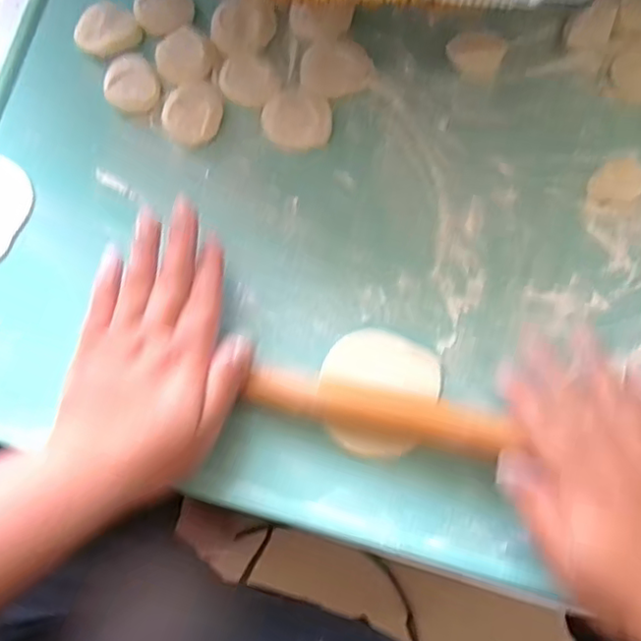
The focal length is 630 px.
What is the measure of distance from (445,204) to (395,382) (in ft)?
0.368

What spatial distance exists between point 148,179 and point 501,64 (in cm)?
23.2

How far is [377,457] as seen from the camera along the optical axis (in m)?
0.352

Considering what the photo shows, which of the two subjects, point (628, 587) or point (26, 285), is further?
point (26, 285)

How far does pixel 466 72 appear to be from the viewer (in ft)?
1.292

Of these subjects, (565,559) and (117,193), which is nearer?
(565,559)

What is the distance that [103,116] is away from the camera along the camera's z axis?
0.393m

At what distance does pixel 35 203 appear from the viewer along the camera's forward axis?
0.380 meters

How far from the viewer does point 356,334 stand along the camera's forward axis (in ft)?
1.195

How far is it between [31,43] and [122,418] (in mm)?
263

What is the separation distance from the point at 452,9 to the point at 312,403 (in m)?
0.204

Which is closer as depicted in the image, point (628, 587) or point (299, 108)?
point (628, 587)

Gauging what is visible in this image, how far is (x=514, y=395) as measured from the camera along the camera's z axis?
0.322 meters

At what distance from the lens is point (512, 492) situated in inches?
12.13

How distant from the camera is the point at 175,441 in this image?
1.012 feet

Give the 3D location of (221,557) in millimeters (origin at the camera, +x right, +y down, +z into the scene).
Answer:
(-130, 313, 828)

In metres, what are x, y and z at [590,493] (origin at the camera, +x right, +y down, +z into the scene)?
(0.126, 0.081, 0.293)

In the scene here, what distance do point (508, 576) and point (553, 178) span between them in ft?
0.768

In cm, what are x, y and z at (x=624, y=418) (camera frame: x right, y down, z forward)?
(15.0, 4.8, 30.9)

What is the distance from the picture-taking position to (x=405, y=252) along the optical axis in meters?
0.375

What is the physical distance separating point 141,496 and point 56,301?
13.7 centimetres
